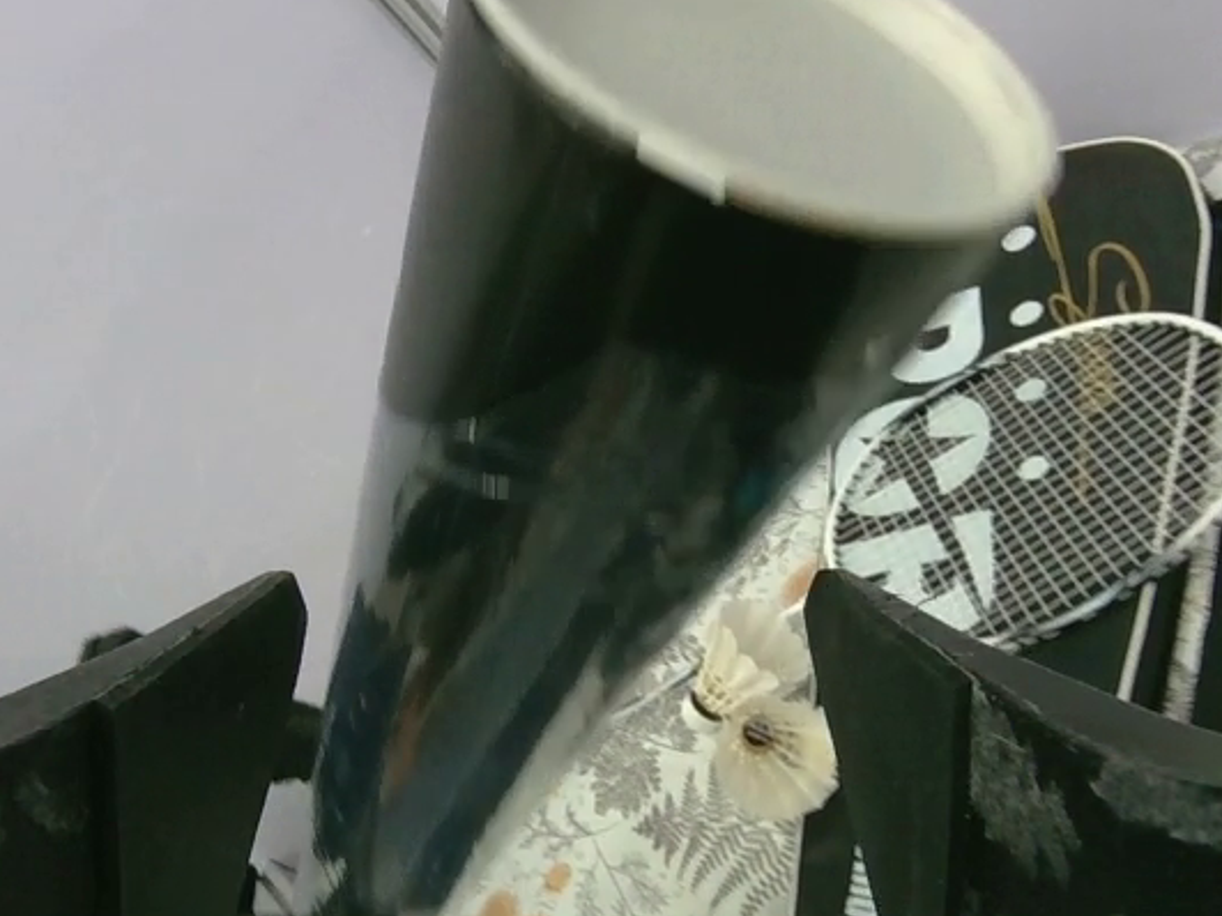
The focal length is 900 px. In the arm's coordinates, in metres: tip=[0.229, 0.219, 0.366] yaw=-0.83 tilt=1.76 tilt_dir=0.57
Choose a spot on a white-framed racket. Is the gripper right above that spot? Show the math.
White-framed racket: pixel (1068, 472)
Where the gripper would land: below the image
Offset right in the image ≈ 0.088 m
Offset up in the image ≈ 0.291 m
Image right, in the arm's axes = (cos(yaw), sin(yaw)) = (cos(-0.83), sin(-0.83)) = (0.675, -0.738)
Image up, in the arm's axes = (-sin(yaw), cos(yaw)) = (0.738, 0.675)
Move = offset right × image right + offset up × image up = 0.088 × (0.675, -0.738) + 0.291 × (0.738, 0.675) = (0.274, 0.131) m
New position = tip + move = (0.229, 0.219) + (0.274, 0.131) = (0.503, 0.350) m
Length of the move = √(0.274² + 0.131²) = 0.304 m
Lined up (within 0.02 m)? 0.304 ≥ 0.02, so no
